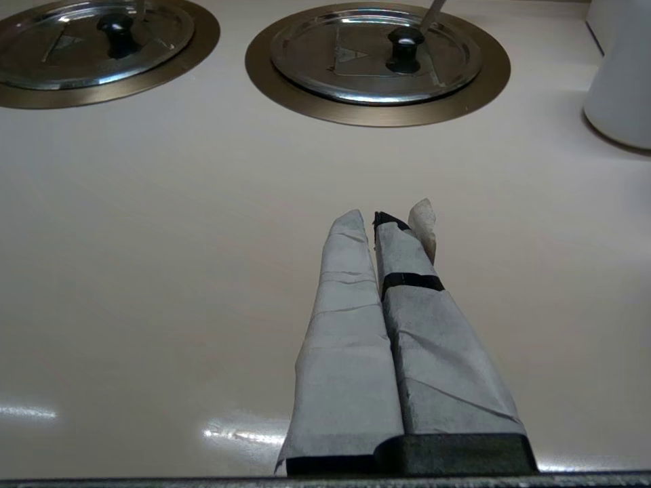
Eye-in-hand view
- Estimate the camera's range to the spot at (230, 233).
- around 320 millimetres
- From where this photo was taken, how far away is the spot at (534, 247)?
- around 314 millimetres
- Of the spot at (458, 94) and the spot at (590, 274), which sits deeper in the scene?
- the spot at (458, 94)
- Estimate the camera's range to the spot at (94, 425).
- around 236 millimetres
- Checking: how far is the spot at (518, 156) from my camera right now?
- around 384 millimetres
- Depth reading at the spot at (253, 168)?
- around 368 millimetres
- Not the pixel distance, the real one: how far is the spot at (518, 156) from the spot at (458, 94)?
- around 107 millimetres
